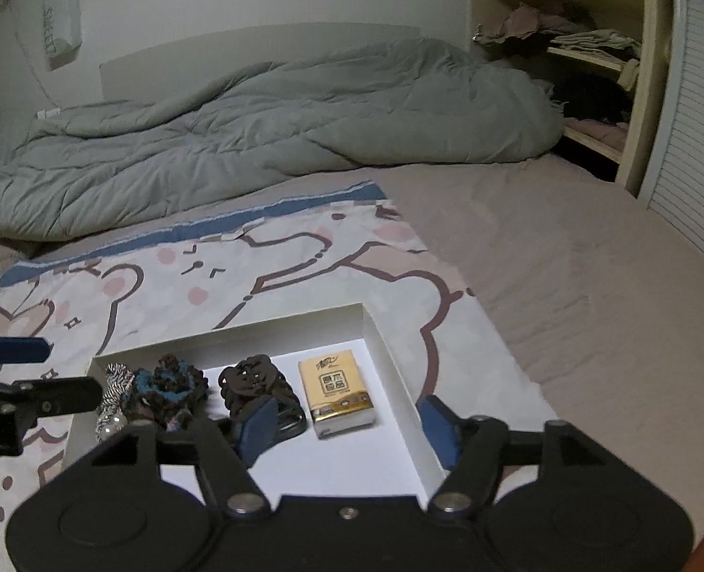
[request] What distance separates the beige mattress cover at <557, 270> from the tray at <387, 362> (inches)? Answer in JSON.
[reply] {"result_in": 14.0}
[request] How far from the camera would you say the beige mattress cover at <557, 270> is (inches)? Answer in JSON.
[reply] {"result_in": 19.3}
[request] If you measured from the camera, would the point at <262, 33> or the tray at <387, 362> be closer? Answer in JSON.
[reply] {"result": "tray at <387, 362>"}
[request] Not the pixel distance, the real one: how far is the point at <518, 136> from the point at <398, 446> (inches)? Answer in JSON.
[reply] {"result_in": 35.2}
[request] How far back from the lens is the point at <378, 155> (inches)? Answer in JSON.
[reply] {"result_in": 31.1}
